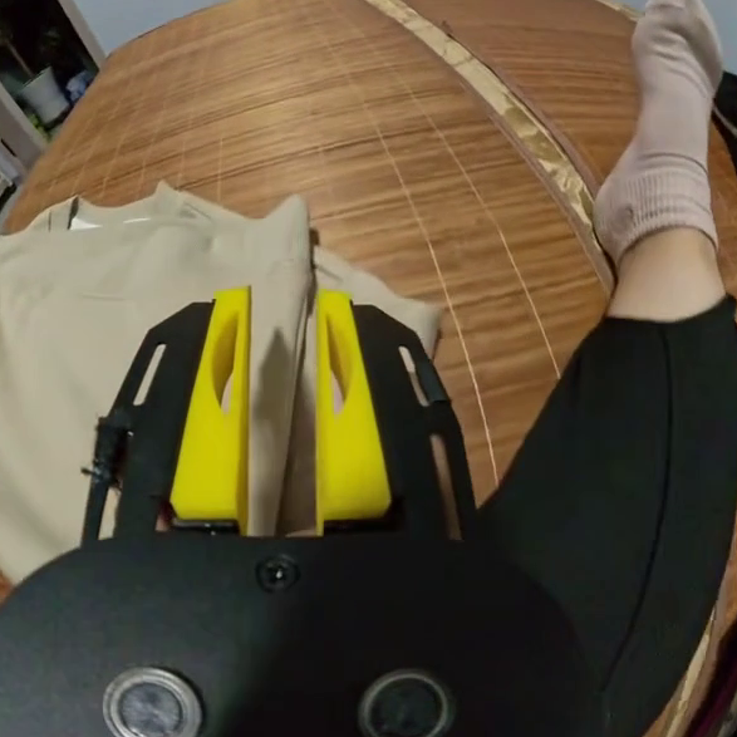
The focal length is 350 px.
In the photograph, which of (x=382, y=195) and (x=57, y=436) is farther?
(x=382, y=195)

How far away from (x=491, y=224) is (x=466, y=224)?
0.021m

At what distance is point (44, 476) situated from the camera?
18.1cm

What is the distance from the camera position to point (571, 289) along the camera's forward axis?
24.4 cm

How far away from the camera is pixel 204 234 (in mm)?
257

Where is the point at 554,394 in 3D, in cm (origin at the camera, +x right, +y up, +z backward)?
(12.2, -2.0, -21.9)

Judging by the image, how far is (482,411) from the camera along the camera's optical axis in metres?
0.222

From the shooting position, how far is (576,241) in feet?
0.840

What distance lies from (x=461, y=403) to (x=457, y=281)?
8.8 centimetres

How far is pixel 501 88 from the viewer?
0.331 metres

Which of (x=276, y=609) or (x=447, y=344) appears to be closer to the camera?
(x=276, y=609)

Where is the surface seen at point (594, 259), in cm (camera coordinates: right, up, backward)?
(18.8, 7.8, -25.0)

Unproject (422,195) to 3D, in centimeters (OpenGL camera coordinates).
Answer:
(5.2, 14.5, -27.8)

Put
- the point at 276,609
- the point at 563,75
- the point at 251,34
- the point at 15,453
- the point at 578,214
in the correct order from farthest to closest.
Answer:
the point at 251,34 > the point at 563,75 > the point at 578,214 > the point at 15,453 > the point at 276,609

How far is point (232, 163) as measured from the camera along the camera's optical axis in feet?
1.023

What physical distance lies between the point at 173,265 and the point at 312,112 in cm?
25.4

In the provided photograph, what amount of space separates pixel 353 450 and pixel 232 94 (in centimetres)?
53.0

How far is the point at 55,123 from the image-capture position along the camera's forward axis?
1.582m

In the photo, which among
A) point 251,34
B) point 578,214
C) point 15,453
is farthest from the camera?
point 251,34

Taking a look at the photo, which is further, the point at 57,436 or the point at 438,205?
the point at 438,205

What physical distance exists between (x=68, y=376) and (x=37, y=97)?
10.663 ft

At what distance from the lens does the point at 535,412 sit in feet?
0.723

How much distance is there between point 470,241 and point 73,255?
1.255 ft
